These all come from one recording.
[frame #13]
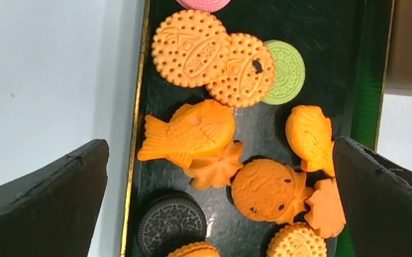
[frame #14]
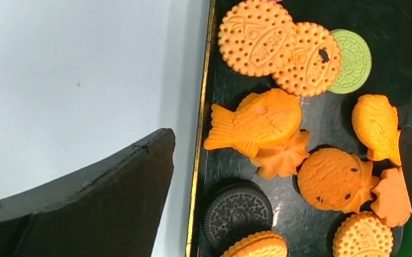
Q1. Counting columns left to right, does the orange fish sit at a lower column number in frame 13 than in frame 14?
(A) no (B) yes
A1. B

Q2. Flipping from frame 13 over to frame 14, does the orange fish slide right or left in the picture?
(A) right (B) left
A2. A

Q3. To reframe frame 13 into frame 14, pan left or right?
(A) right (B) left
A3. B

